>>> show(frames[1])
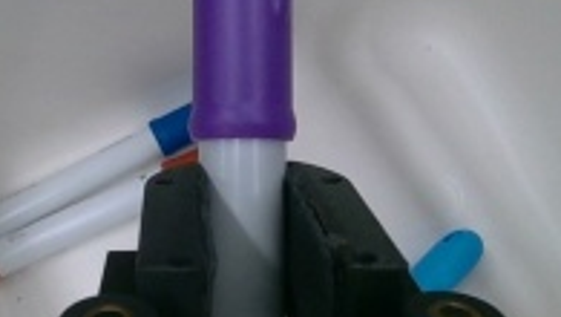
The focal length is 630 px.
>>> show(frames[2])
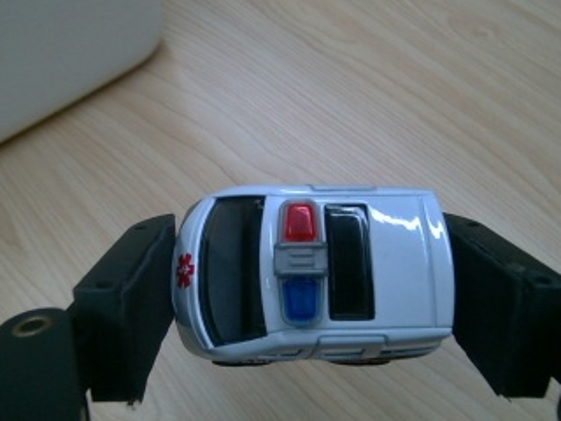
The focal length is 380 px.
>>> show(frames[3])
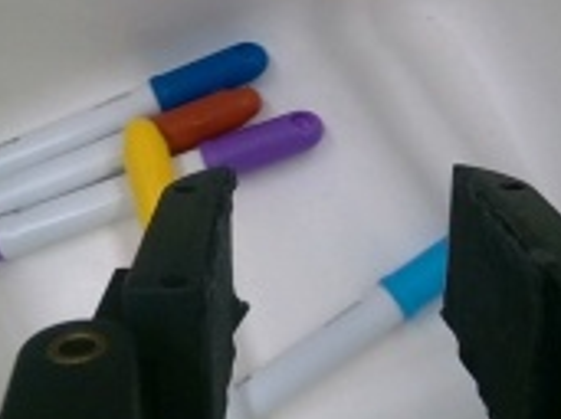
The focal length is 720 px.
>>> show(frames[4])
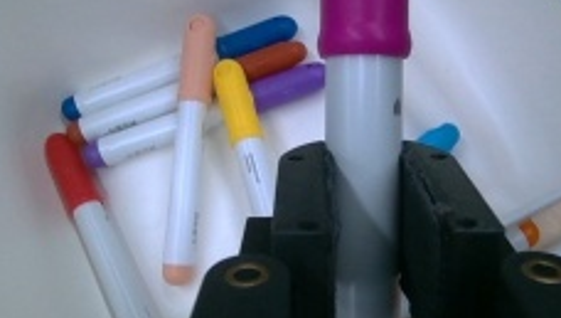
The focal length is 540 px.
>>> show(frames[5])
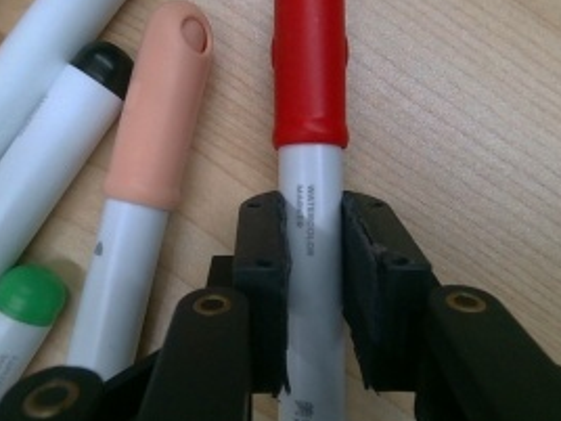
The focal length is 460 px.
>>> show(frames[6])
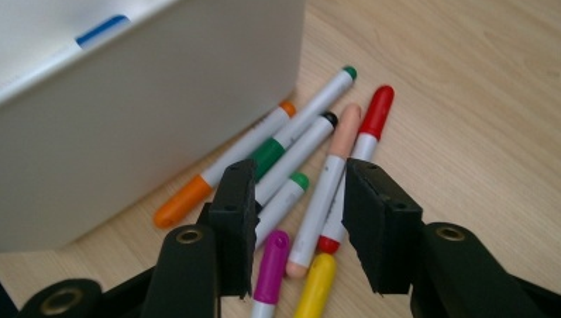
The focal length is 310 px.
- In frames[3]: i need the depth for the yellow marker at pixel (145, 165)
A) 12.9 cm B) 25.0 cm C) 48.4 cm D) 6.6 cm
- B) 25.0 cm
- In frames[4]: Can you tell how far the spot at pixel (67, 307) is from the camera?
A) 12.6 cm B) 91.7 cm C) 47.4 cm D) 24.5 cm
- D) 24.5 cm
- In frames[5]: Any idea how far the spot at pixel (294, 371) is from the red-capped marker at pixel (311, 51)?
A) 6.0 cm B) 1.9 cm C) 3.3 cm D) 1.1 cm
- A) 6.0 cm
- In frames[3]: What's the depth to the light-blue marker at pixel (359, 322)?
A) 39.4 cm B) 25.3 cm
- B) 25.3 cm
